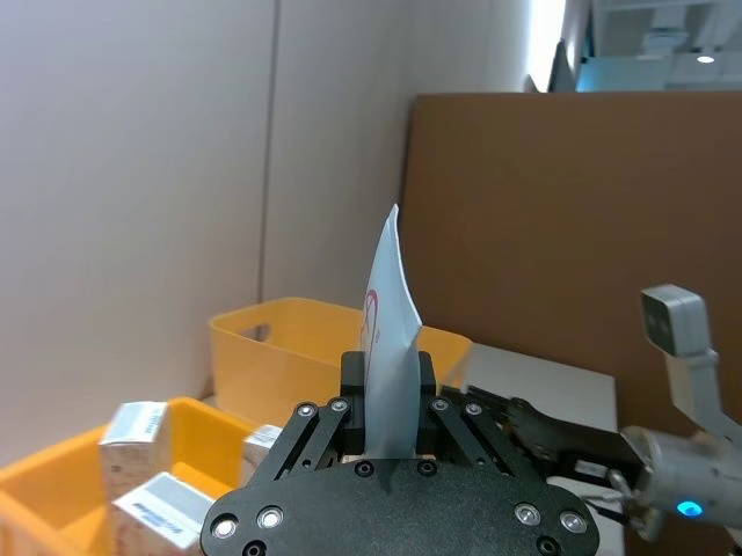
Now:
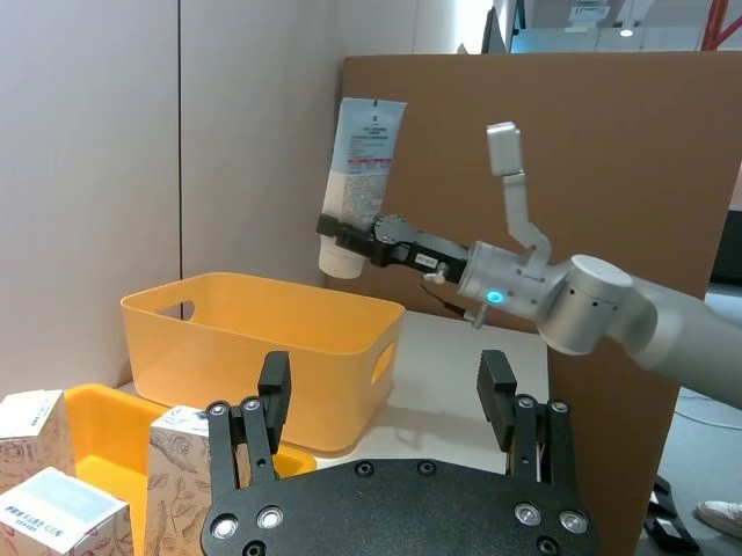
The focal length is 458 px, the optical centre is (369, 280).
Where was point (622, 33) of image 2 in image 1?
[700, 59]
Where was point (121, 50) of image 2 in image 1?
[224, 98]
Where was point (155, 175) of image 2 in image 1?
[245, 207]
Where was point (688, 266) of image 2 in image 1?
out of view
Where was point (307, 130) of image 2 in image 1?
[379, 163]
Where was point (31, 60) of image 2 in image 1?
[156, 111]
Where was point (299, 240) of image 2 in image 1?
[366, 268]
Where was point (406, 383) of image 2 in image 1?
hidden
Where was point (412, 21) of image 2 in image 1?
[481, 57]
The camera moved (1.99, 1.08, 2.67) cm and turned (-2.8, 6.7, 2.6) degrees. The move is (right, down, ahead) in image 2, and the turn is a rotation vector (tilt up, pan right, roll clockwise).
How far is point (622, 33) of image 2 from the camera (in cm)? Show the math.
In image 1: (700, 59)
Lens distortion: small
Corrected for the turn = (700, 59) rotated by (2.8, -6.7, -2.6) degrees = (621, 35)
Disparity in y = 35 - 33 = 2 px, too small to triangulate
Depth ≈ 392.3 cm
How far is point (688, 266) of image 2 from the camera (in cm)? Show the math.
In image 1: out of view, so can't triangulate
Depth ≈ 76.8 cm
